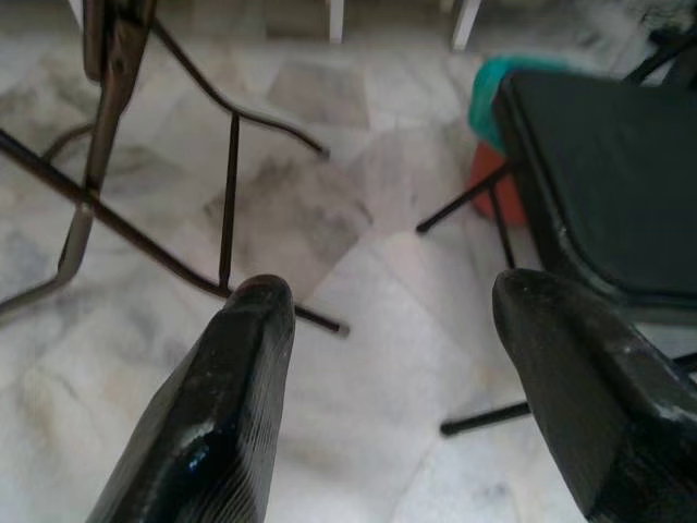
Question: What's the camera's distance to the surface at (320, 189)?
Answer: Estimated at 0.995 m.

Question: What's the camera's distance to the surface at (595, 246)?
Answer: Estimated at 0.432 m.

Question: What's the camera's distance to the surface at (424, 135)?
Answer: Estimated at 1.124 m.

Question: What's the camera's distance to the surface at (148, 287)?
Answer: Estimated at 0.833 m.

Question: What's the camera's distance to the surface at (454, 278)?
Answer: Estimated at 0.888 m.

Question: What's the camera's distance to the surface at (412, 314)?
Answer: Estimated at 0.838 m.

